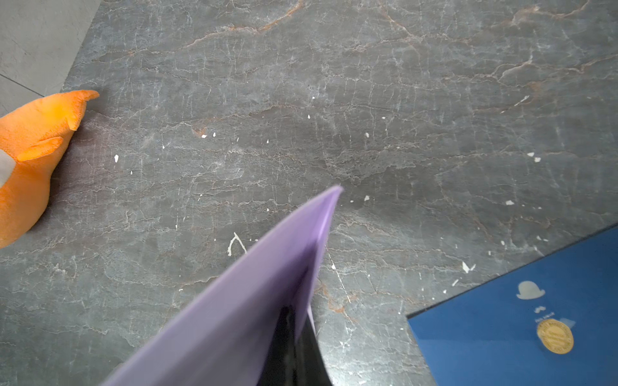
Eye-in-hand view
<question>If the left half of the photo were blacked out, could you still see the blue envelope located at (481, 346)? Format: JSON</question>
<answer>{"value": "yes"}</answer>
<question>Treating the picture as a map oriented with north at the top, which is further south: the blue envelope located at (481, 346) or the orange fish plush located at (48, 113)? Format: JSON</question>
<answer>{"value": "the blue envelope"}</answer>
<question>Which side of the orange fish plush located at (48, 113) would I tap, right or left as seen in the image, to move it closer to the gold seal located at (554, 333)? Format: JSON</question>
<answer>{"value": "left"}</answer>
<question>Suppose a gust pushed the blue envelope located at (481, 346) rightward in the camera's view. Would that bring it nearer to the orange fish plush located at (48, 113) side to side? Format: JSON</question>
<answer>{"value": "no"}</answer>
